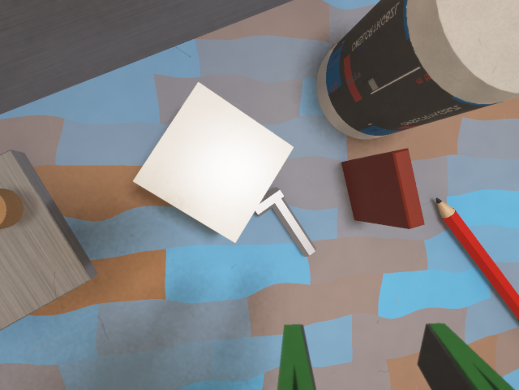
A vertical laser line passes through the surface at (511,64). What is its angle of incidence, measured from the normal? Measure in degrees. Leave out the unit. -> 57
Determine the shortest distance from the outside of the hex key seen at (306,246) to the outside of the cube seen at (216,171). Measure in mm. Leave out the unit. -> 5
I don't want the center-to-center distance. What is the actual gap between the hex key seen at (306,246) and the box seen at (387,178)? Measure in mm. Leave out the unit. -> 31
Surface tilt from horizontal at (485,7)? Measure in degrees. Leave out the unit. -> 57
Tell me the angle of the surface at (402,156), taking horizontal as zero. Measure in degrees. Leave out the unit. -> 1
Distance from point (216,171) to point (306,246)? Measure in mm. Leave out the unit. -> 82
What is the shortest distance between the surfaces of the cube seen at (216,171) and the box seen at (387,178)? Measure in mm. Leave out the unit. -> 47
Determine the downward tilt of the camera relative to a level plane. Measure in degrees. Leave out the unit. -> 78
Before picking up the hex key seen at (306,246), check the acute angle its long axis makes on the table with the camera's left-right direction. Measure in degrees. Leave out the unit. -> 56
